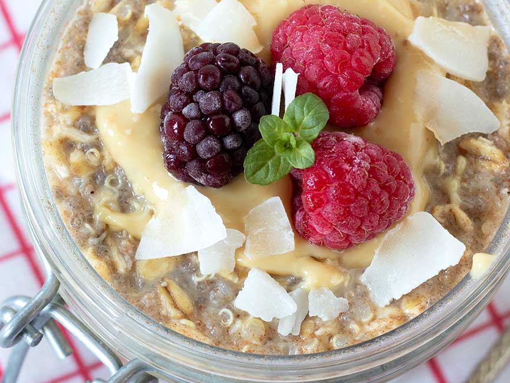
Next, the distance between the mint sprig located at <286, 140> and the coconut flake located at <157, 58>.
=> 3.5 centimeters or so.
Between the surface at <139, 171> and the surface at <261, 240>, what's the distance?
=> About 2.9 centimeters apart.
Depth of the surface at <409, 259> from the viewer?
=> Somewhere near 31.4 centimeters.
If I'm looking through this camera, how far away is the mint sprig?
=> I'd estimate 30.4 centimeters.
